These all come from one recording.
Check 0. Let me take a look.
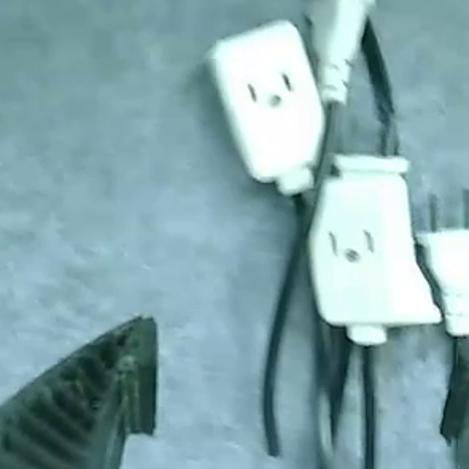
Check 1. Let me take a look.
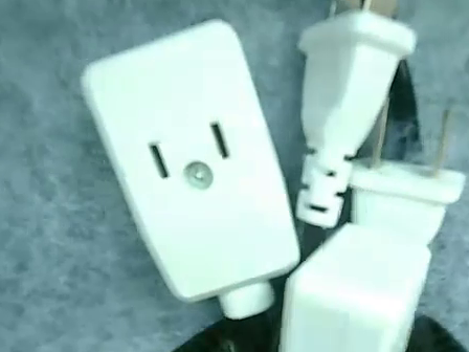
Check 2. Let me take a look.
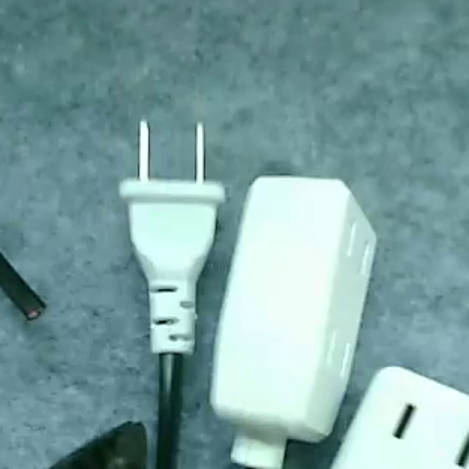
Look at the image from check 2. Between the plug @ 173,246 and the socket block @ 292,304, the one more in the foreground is the socket block.
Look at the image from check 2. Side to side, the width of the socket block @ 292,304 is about 1.1 inches.
